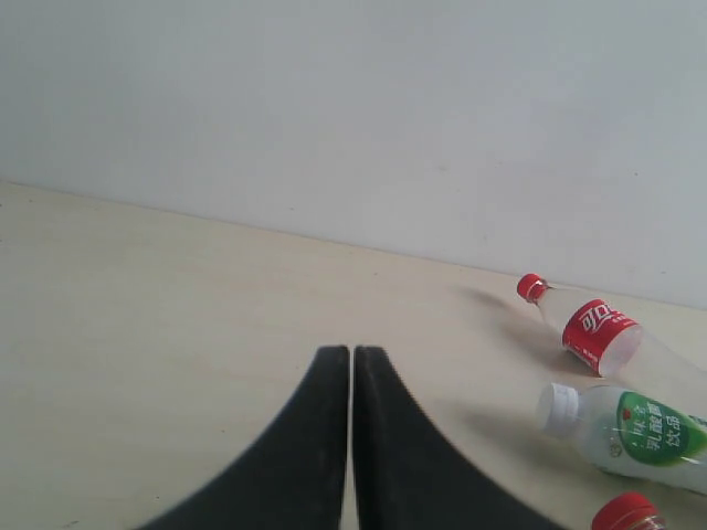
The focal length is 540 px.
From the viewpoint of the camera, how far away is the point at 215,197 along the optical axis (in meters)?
0.672

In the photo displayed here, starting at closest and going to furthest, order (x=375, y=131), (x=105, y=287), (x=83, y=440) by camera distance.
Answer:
(x=83, y=440) → (x=105, y=287) → (x=375, y=131)

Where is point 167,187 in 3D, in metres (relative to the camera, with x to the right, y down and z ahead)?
(-0.224, -0.065, 0.664)

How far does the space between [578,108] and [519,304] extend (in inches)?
9.32

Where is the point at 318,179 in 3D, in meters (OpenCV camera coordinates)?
(-0.040, -0.075, 0.664)

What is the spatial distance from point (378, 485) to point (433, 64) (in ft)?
1.925

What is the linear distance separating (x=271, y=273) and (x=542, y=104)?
1.194 feet

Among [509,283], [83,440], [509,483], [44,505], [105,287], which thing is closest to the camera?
[44,505]

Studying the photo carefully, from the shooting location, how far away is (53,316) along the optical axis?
46.0 centimetres

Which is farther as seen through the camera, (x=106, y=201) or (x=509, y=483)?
(x=106, y=201)

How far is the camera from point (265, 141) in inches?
25.20

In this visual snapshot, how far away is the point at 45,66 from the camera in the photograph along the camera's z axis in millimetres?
596

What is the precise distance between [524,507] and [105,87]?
25.55 inches

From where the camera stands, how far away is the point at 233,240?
0.655m

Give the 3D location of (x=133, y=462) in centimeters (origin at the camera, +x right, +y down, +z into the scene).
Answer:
(-13.8, 14.0, 34.7)

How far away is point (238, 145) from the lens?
641mm

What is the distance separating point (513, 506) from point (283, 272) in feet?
1.809

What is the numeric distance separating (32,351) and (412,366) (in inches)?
12.20

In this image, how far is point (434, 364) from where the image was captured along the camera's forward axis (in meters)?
0.506

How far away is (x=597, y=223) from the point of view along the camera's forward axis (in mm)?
700

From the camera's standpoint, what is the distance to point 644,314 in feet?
2.302

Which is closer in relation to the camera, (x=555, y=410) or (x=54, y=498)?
(x=54, y=498)
